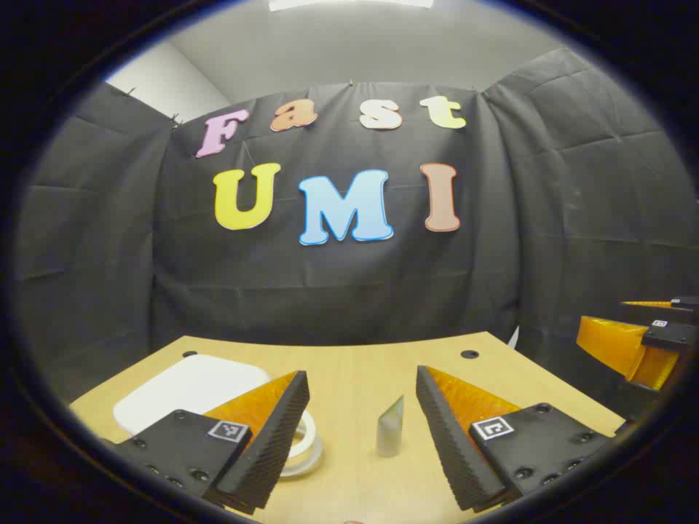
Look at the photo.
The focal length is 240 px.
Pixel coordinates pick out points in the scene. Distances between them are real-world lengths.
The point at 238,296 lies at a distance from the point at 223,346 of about 0.353 meters.
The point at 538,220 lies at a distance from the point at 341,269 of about 0.938 meters.
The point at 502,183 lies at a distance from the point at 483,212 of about 0.226 meters.
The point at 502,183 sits 0.913 meters from the camera.
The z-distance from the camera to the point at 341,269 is 0.994 meters.
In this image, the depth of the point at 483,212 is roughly 0.939 meters.
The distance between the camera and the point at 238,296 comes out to 1.007 meters.
